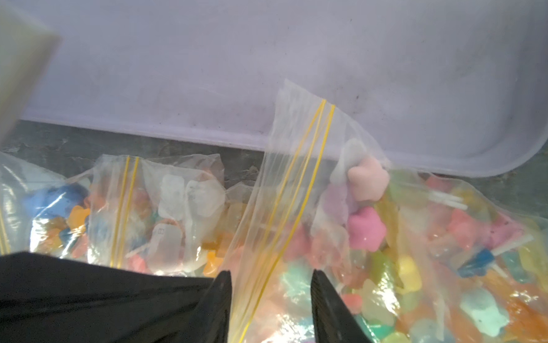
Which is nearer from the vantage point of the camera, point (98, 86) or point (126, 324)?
point (126, 324)

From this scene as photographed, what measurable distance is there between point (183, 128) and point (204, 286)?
10.3 centimetres

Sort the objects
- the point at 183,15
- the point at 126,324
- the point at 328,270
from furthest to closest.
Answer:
the point at 183,15, the point at 328,270, the point at 126,324

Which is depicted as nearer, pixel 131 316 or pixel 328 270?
pixel 131 316

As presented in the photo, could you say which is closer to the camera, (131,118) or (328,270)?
(328,270)

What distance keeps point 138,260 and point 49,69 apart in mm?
162

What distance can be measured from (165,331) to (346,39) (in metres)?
0.165

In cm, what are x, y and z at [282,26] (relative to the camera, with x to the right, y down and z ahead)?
(0.6, -8.9, 13.5)

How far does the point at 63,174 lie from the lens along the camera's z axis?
0.170 metres

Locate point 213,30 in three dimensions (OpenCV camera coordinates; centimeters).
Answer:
(-4.2, -9.1, 14.1)

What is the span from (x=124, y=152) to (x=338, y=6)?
0.598 feet

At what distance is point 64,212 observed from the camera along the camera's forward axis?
0.157 meters

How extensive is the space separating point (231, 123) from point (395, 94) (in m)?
0.107

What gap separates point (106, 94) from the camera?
156 mm

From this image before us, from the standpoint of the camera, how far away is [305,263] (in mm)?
120

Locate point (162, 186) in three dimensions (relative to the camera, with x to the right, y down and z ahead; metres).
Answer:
(-0.072, 0.009, 0.132)

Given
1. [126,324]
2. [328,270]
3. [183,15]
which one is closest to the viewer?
[126,324]

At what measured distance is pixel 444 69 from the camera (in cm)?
12.6

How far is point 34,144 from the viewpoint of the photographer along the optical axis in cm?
17.1

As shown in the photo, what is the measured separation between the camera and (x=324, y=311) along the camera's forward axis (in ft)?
0.247

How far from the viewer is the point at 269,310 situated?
119 millimetres

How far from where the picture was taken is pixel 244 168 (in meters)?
0.147

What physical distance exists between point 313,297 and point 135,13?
8.13 inches
